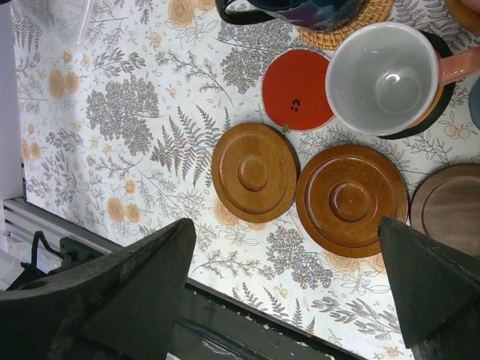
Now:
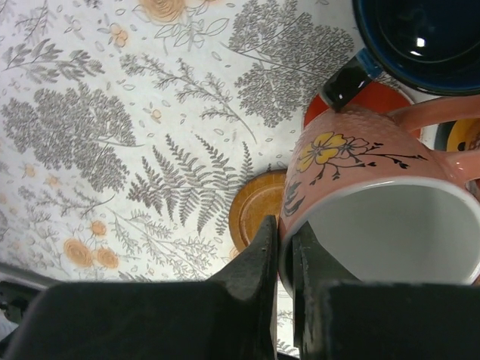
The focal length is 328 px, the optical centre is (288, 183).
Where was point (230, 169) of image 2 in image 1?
[216, 130]
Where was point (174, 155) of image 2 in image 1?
[182, 121]
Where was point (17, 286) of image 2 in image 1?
[73, 240]
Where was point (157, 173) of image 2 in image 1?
[170, 137]
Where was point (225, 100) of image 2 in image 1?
[214, 76]
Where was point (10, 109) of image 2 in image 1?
[91, 97]
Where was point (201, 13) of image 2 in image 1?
[202, 19]
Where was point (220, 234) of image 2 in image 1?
[208, 186]
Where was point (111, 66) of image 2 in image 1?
[150, 61]
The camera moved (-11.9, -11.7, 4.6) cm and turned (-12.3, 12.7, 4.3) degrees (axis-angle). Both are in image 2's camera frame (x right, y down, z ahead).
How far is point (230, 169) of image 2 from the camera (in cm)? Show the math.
In image 1: (216, 130)
Lens distortion: small
With the camera's turn undone = (216, 130) rotated by (12.3, -12.7, -4.3) degrees = (119, 55)
Disparity in y = 55 - 169 = -114 px
Pixels from centre = 55 - 183 = -128 px
Depth = (focal length * move down - pixels from centre * move ahead) / disparity = (328 * (-11.7) - (-128) * 4.6) / (-114) = (-3837.6 - (-588.8)) / (-114) = -3248.8 / (-114) = 28.5 cm
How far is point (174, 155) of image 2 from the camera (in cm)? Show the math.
In image 1: (182, 121)
Lens distortion: small
With the camera's turn undone = (182, 121) rotated by (12.3, -12.7, -4.3) degrees = (74, 45)
Disparity in y = 45 - 155 = -110 px
Pixels from centre = 45 - 183 = -138 px
Depth = (focal length * move down - pixels from centre * move ahead) / disparity = (328 * (-11.7) - (-138) * 4.6) / (-110) = (-3837.6 - (-634.8)) / (-110) = -3202.8 / (-110) = 29.1 cm
